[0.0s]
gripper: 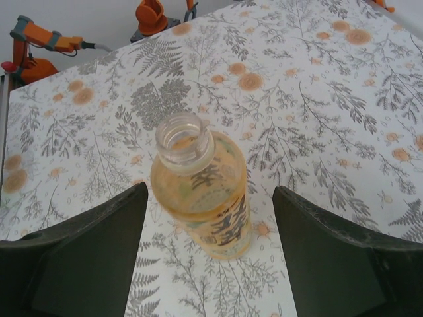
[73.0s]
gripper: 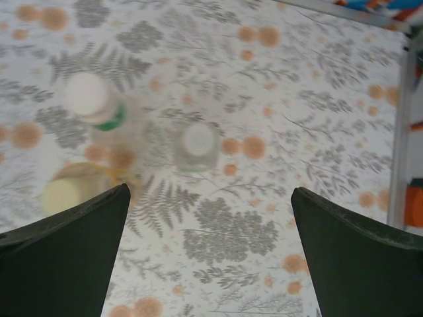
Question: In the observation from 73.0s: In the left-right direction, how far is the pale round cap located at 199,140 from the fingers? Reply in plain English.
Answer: The lateral shift required before the jaws line up with the pale round cap located at 199,140 is 13 mm left.

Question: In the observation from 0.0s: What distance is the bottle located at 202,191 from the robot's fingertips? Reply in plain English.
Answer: The Euclidean distance from the gripper fingertips to the bottle located at 202,191 is 5 mm.

